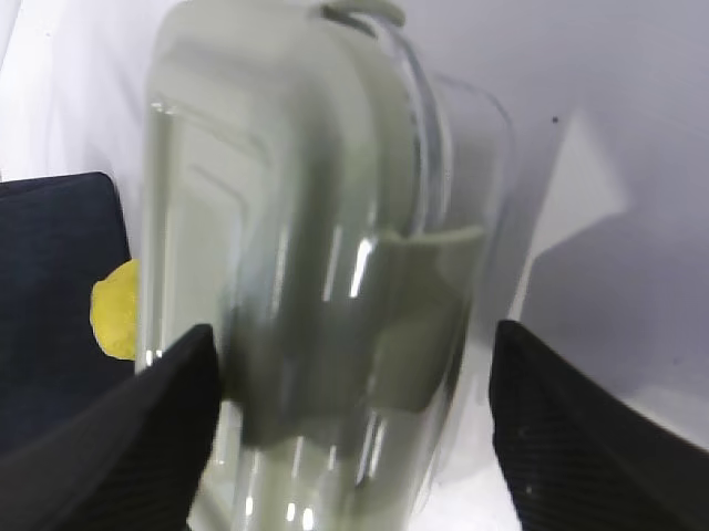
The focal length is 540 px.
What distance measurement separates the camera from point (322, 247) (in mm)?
80

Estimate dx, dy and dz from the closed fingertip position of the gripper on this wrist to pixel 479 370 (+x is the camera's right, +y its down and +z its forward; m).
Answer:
(0.032, 0.006, 0.015)

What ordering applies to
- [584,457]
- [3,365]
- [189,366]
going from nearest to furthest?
[584,457] → [189,366] → [3,365]

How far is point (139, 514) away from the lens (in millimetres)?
77

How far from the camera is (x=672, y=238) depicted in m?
0.097

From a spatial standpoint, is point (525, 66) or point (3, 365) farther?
point (3, 365)

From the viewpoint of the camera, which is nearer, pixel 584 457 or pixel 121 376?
pixel 584 457

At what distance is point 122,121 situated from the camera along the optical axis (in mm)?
325

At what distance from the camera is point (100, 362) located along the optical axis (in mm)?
329

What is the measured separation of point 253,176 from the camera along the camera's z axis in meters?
0.090

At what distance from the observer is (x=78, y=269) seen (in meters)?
0.328

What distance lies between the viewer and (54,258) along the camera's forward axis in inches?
12.60

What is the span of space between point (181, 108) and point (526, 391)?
8.3 cm

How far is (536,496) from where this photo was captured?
0.093 metres

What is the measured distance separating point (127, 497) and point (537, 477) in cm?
6.4

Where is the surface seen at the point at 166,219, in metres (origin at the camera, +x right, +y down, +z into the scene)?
(-0.043, -0.006, 0.122)

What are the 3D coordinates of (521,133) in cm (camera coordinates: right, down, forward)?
(3.5, -2.4, 11.8)

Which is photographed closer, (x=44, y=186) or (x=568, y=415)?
(x=568, y=415)

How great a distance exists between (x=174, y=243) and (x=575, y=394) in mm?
86

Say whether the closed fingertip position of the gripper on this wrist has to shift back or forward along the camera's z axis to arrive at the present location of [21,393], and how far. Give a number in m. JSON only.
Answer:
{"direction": "forward", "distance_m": 0.174}

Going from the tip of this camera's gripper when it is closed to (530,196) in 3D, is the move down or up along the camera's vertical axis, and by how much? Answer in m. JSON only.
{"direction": "up", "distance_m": 0.036}

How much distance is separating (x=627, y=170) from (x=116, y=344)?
238 mm

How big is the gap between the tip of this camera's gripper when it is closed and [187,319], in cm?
3.8

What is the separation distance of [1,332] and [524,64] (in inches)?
11.74

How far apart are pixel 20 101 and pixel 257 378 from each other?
1.994 feet

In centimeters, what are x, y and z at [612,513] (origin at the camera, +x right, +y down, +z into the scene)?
(3.1, 3.3, 6.7)

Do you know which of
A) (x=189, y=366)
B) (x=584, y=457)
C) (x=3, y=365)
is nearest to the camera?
(x=584, y=457)
